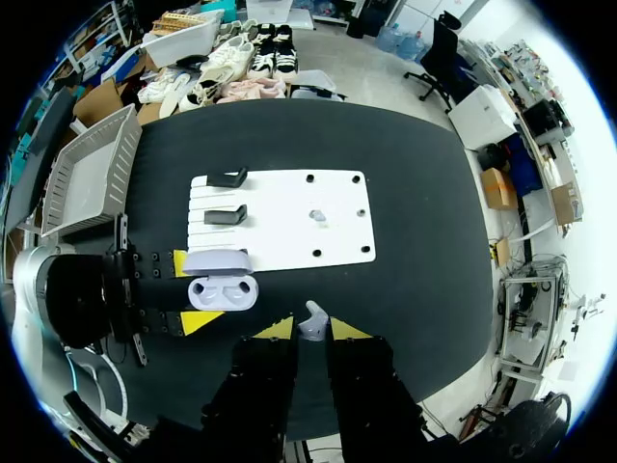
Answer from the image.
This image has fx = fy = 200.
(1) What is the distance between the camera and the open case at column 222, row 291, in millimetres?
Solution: 124
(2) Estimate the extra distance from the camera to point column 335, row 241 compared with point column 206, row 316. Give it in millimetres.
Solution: 190
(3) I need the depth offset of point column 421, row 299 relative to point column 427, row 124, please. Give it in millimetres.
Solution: -78
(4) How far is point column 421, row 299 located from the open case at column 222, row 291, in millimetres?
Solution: 356
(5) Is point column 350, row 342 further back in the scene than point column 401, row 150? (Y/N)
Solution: N.
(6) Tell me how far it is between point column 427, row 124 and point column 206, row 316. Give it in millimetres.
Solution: 612
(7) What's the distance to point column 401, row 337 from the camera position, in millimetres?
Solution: 326
